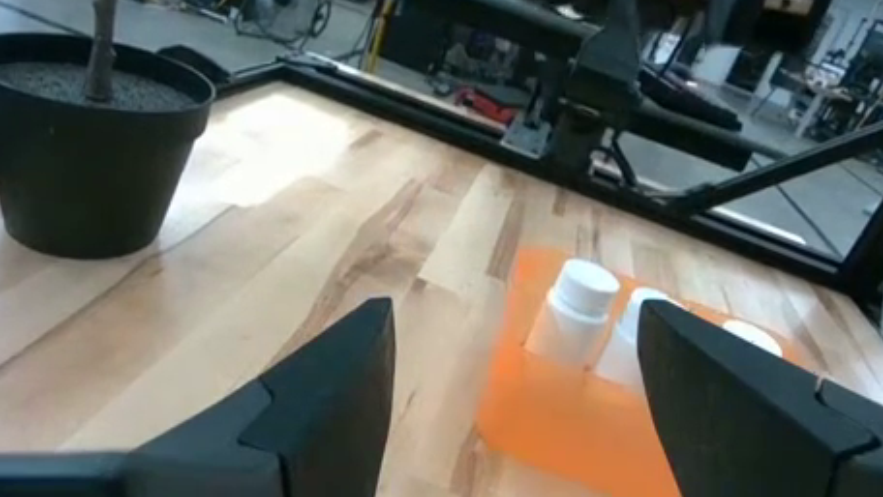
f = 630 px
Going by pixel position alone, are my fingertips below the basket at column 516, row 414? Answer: no
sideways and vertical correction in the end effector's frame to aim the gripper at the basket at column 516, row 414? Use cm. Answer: 1.5 cm to the right and 13.9 cm down
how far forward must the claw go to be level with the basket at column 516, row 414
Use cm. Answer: 15.8 cm
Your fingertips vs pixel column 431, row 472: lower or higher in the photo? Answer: higher
